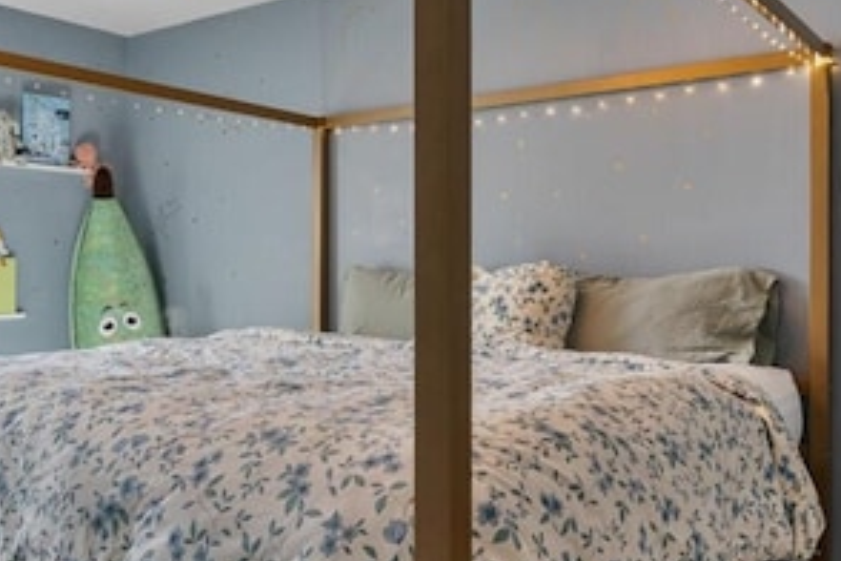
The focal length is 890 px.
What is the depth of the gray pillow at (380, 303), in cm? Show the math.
Endpoints: (339, 303), (413, 303)
Real span: about 27.3 cm
Apparent span = 413 - 339 = 74 px
Depth = focal length * real span / apparent span = 890 * 27.3 / 74 = 328.3 cm
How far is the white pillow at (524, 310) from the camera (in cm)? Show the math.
Endpoints: (471, 303), (576, 303)
Real span: about 32.2 cm
Apparent span = 576 - 471 = 105 px
Depth = focal length * real span / apparent span = 890 * 32.2 / 105 = 272.9 cm
